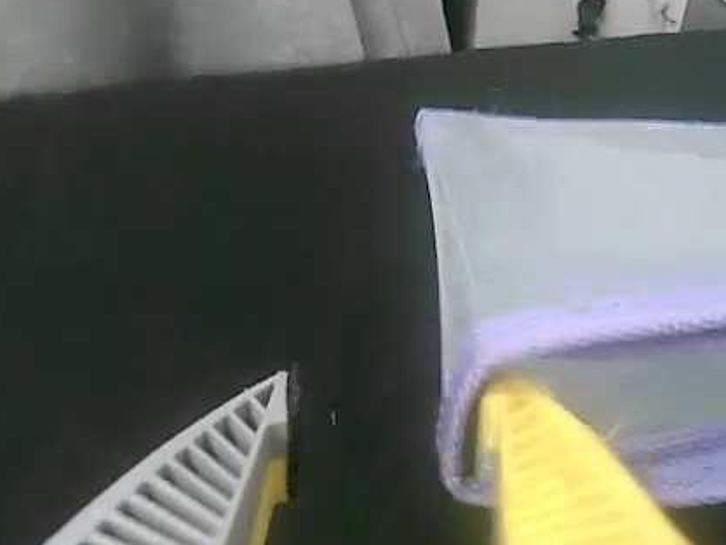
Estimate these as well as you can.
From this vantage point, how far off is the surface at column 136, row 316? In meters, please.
0.270
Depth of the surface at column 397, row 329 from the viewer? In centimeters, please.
26.0
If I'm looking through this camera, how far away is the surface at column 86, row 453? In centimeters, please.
22.8
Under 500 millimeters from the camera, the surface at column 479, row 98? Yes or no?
Yes.
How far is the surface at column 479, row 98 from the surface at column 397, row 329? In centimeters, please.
15.3
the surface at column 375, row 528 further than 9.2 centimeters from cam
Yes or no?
Yes.
